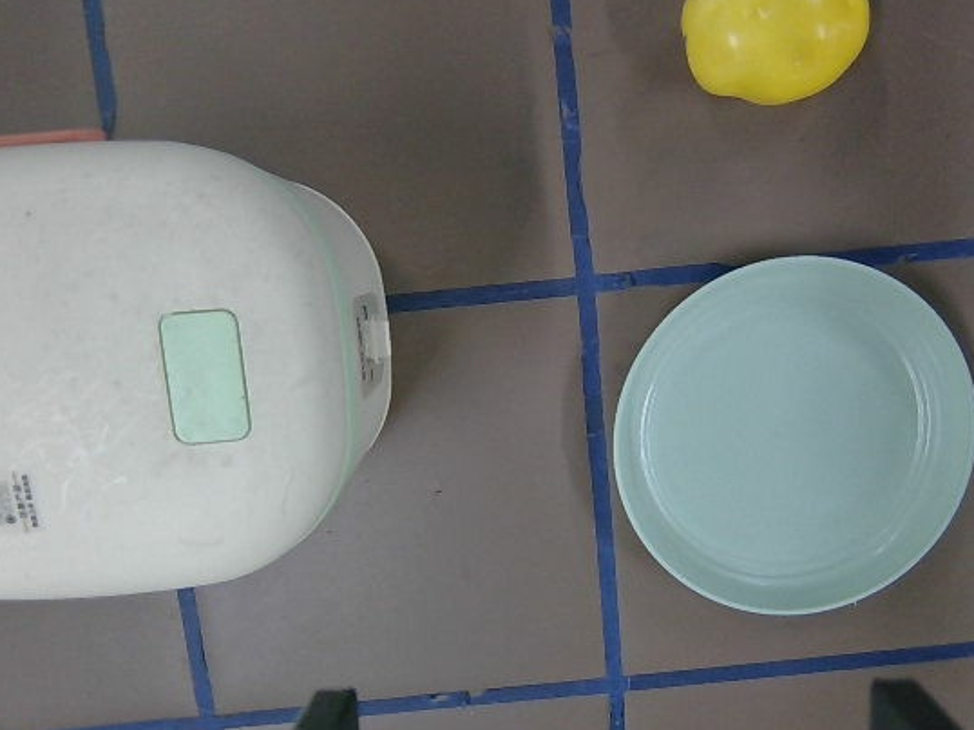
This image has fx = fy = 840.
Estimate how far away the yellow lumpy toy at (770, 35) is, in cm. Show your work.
True size ≈ 9.1 cm
Edges: (683, 35), (868, 35)
Apparent size = 868 − 683 = 185 px
Distance from the camera = focal length × true size / apparent size = 840 × 9.1 / 185 = 41.3 cm
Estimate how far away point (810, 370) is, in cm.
47.1
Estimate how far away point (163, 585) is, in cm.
31.0
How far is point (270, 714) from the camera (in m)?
0.508
